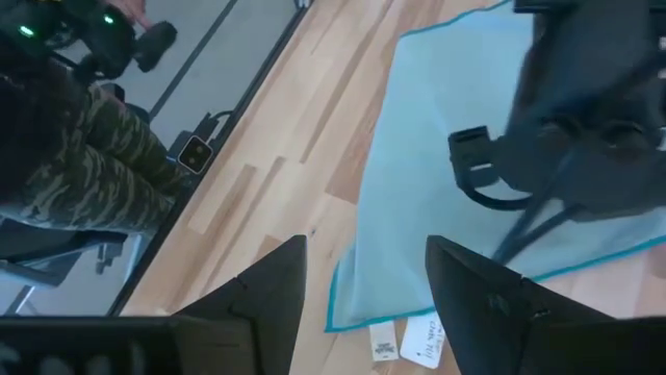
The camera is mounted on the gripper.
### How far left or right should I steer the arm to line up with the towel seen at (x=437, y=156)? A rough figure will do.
right by 106 millimetres

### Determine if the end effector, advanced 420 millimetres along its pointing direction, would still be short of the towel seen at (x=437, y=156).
no

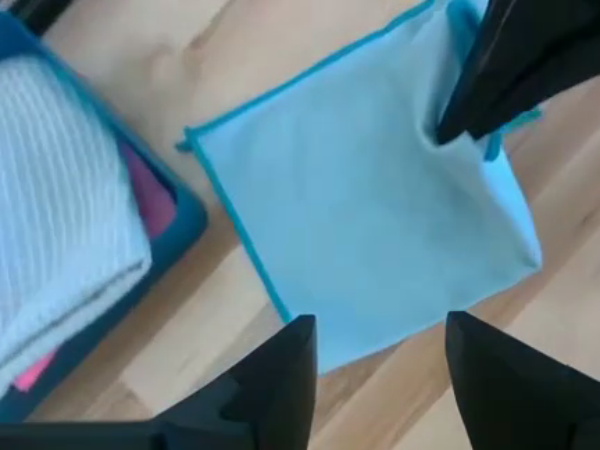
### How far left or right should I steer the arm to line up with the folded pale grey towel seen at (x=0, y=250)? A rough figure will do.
left by 208 millimetres

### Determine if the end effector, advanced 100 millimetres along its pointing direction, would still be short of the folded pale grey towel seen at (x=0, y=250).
yes

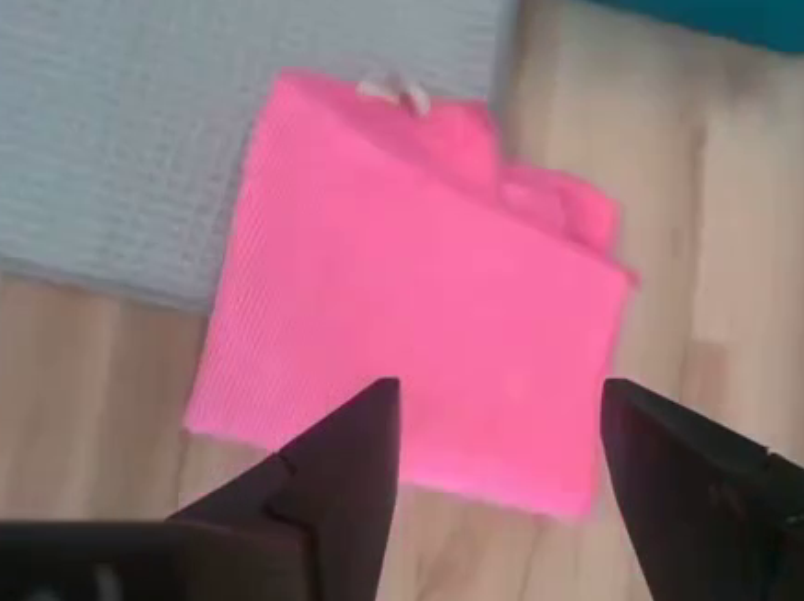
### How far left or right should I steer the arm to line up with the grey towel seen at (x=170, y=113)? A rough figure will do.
left by 126 millimetres

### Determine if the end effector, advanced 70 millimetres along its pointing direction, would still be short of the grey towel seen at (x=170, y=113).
yes

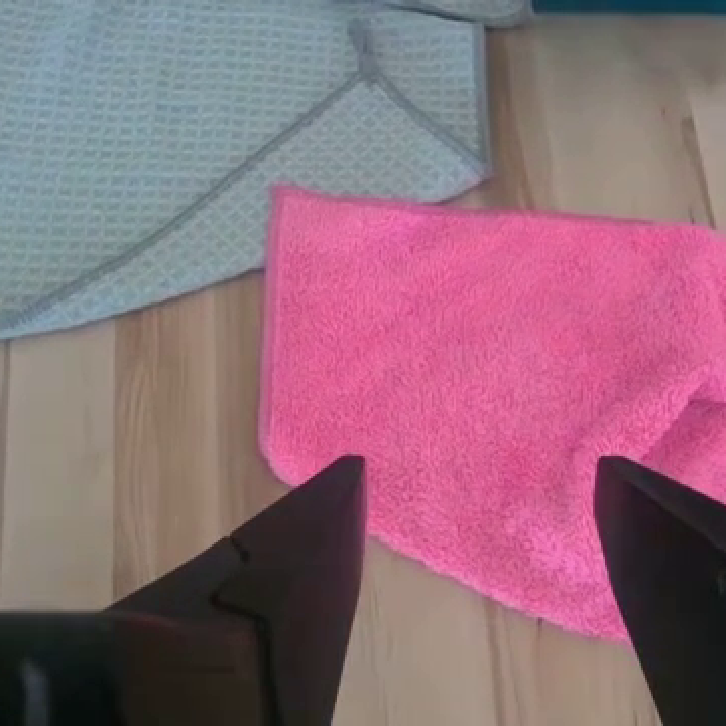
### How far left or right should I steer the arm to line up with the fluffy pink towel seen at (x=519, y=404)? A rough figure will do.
right by 35 millimetres

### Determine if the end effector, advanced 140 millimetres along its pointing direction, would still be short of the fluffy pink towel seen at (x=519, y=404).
yes

